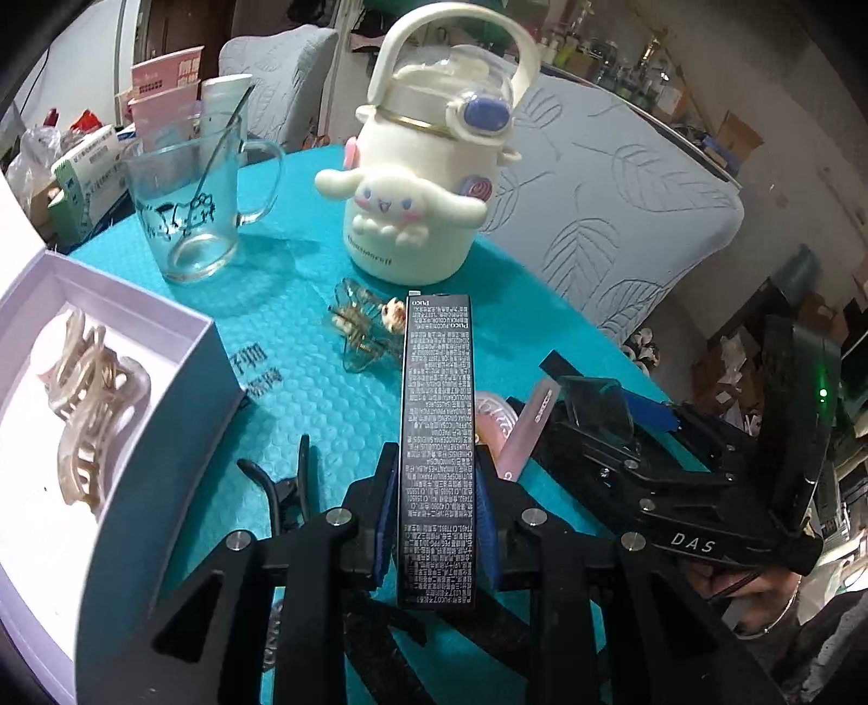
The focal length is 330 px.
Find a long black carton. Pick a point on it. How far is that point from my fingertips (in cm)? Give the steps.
Where the fingertips would meet: pixel (431, 453), depth ≈ 13.1 cm
Long black carton: pixel (436, 450), depth ≈ 10.7 cm
Ahead = object depth - fingertip depth = 10.7 - 13.1 = -2.4 cm
Right of the fingertips ≈ 0.2 cm
Down from the fingertips ≈ -0.8 cm
Distance = √(ahead² + right² + down²) = √((-2.4)² + 0.2² + (-0.8)²) = 2.5 cm
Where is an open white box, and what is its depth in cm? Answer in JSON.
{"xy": [163, 346], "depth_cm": 14.6}
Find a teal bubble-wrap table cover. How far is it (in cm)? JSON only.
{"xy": [304, 346], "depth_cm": 19.0}
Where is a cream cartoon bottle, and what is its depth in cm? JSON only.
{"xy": [417, 179], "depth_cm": 15.3}
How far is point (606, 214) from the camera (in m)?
0.316
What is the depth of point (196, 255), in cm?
17.8
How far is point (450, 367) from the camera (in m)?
0.118
